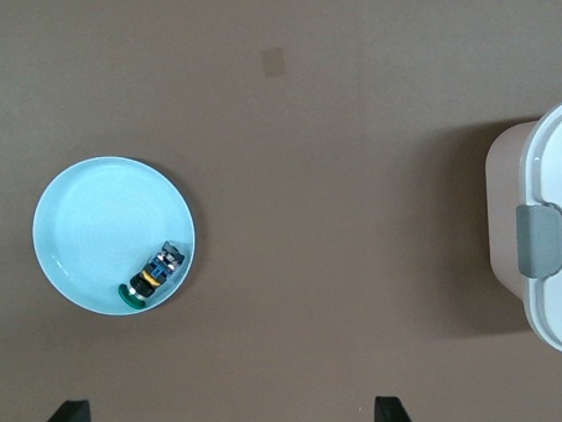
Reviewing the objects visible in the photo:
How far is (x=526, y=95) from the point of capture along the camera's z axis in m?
0.55

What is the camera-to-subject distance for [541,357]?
59.7cm

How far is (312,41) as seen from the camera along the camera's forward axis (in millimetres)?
535

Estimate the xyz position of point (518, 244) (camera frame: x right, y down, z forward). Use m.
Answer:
(0.209, 0.030, 0.428)

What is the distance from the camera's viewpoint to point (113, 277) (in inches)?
22.20

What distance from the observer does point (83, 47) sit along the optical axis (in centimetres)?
52.9

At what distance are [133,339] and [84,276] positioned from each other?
97mm

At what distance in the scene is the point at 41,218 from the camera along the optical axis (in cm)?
54.1

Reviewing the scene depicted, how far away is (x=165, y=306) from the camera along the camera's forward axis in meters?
0.57

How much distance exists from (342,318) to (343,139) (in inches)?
8.45

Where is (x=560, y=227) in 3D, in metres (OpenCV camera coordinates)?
(0.236, 0.014, 0.410)

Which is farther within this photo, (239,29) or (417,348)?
(417,348)

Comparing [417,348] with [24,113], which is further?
[417,348]

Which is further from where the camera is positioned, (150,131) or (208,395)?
(208,395)

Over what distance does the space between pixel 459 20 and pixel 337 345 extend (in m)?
0.40

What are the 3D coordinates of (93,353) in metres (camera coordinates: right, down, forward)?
(-0.232, 0.176, 0.579)

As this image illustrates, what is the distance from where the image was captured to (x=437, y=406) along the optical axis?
60.2cm

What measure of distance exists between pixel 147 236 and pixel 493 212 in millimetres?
391

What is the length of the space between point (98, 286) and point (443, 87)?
1.517ft

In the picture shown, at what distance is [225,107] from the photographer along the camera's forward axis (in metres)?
0.54

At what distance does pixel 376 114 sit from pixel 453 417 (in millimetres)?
392
